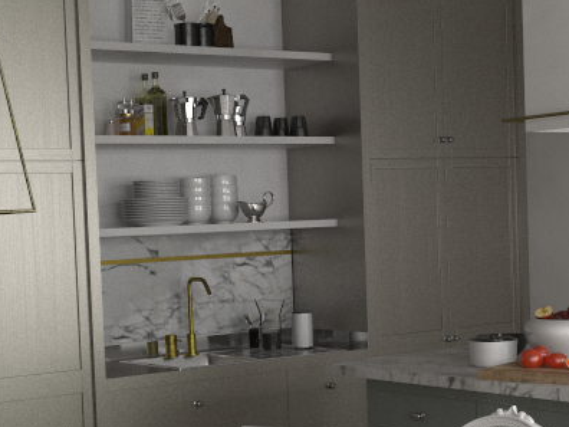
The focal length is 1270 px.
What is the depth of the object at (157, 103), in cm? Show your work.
Endpoints: (149, 73), (166, 134)
Real span ≈ 26.9 cm
Span in the image = √((166 − 149)² + (134 − 73)²) = 63 px
Depth = focal length × real span / span in the image = 1270 × 26.9 / 63 = 542.3 cm
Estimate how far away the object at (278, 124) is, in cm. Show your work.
Endpoints: (254, 125), (307, 126)
Real span ≈ 23.5 cm
Span in the image = √((307 − 254)² + (126 − 125)²) = 53 px
Depth = focal length × real span / span in the image = 1270 × 23.5 / 53 = 563.1 cm
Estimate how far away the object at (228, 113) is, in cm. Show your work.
Endpoints: (225, 90), (225, 135)
Real span ≈ 19.5 cm
Span in the image = 135 − 90 = 45 px
Depth = focal length × real span / span in the image = 1270 × 19.5 / 45 = 550.3 cm
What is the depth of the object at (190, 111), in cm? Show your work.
Endpoints: (185, 92), (185, 135)
Real span ≈ 18.8 cm
Span in the image = 135 − 92 = 43 px
Depth = focal length × real span / span in the image = 1270 × 18.8 / 43 = 555.3 cm
